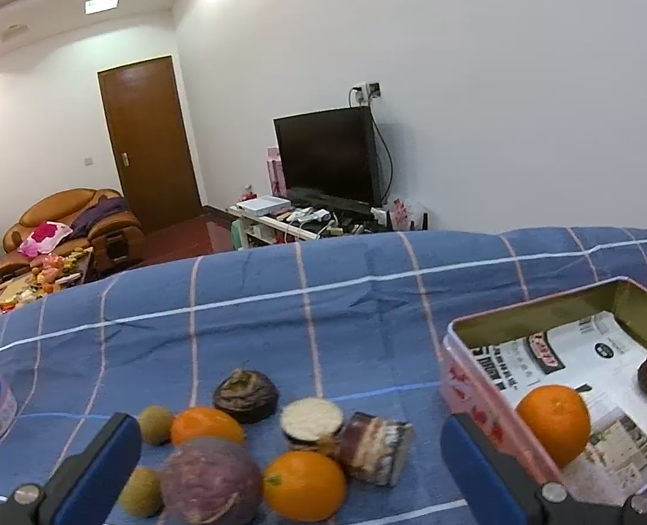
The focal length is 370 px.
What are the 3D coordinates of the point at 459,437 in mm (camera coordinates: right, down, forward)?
(41, 49, 91)

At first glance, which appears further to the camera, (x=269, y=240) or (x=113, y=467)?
(x=269, y=240)

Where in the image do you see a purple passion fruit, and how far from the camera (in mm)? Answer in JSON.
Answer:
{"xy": [211, 483], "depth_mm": 124}

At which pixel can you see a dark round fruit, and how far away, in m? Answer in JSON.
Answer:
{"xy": [245, 395], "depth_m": 0.205}

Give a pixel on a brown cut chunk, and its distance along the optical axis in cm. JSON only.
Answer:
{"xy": [377, 447], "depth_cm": 15.0}

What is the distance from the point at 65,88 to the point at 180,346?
4354 millimetres

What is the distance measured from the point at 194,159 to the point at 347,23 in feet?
10.083

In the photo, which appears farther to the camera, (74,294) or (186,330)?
(74,294)

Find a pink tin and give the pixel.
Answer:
(477, 412)

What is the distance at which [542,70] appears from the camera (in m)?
0.875

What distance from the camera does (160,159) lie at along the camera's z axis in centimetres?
384.3

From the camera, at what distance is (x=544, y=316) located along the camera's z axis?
232mm

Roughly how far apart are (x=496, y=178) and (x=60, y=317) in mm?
1297

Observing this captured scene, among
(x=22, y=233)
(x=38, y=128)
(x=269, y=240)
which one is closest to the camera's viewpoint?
(x=269, y=240)

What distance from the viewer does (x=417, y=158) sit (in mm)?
1457

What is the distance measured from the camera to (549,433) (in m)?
0.136

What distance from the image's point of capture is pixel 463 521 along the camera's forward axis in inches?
5.09

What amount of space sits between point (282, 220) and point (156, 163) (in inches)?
109.17

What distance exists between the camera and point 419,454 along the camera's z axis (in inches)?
6.80

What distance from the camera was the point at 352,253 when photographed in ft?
0.954

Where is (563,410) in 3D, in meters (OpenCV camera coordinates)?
(0.122, 0.068, 0.141)
